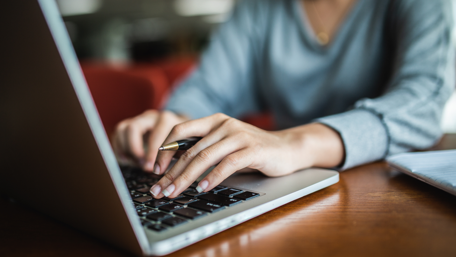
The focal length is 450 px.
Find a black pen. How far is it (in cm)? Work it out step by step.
Position in the image: (181, 144)
Opposite edges: (158, 149), (202, 137)
Size in pixels = sqrt((202 - 158)^2 + (149 - 137)^2) = 46 px
Actual size: about 5.0 cm
Distance = focal length * actual size / size in pixels = 450 * 5.0 / 46 = 48.9 cm
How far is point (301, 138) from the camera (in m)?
0.534
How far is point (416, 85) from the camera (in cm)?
63.7
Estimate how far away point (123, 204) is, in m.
0.324
